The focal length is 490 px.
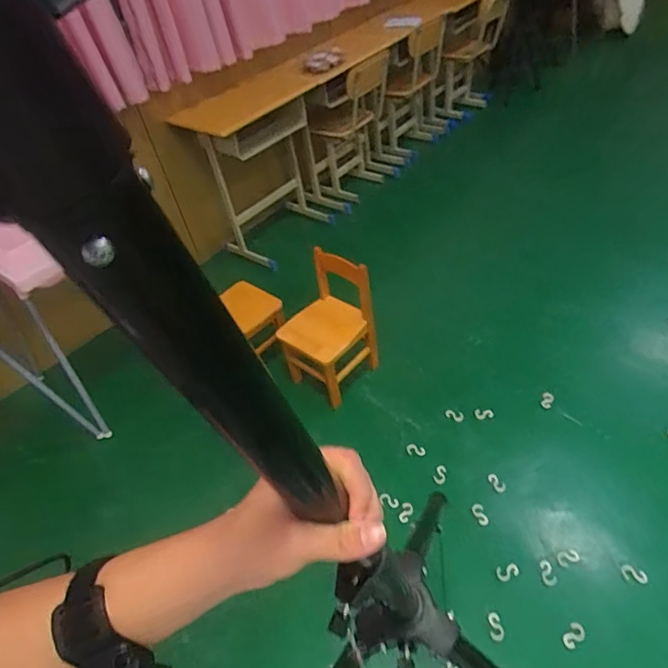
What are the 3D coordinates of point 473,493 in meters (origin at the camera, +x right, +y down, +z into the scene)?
(0.446, 0.512, 1.588)

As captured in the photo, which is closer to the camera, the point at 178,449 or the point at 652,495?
the point at 652,495

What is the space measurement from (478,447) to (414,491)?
0.267m

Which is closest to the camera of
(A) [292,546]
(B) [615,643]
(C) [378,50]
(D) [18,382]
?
(A) [292,546]

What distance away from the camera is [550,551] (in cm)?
142.8

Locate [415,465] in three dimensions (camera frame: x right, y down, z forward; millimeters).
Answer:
(280, 449, 1691)

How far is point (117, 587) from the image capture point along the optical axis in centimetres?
32.5

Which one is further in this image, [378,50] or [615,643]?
[378,50]

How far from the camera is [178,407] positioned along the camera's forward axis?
2.049 m

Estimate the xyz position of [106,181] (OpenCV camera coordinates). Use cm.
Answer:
(-6.1, -4.0, 13.1)

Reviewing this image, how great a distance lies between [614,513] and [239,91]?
216.7 cm

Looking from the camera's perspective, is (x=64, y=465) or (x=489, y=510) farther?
(x=64, y=465)

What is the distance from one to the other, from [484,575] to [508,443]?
44.2 cm

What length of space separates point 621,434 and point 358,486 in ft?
5.654

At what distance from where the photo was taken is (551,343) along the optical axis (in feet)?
6.734

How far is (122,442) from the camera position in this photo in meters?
2.075

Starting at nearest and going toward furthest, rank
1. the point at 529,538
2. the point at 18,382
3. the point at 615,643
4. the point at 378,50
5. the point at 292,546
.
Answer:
the point at 292,546 → the point at 615,643 → the point at 529,538 → the point at 18,382 → the point at 378,50

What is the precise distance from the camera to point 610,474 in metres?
1.621

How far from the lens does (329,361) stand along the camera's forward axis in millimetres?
1722

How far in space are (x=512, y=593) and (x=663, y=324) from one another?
132.2cm

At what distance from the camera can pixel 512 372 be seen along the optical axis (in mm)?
2089

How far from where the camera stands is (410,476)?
65.97 inches

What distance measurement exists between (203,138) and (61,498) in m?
1.714
